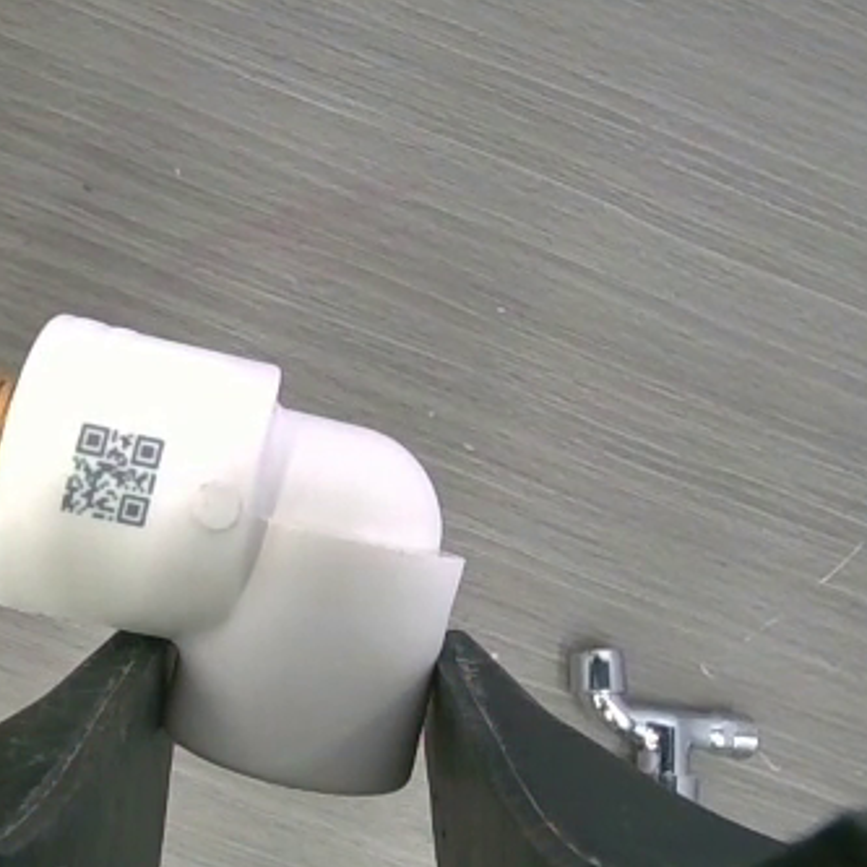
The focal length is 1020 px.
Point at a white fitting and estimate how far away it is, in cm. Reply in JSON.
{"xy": [204, 516], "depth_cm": 11.8}
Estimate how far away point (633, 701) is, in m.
0.429
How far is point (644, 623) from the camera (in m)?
0.441
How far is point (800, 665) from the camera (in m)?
0.446
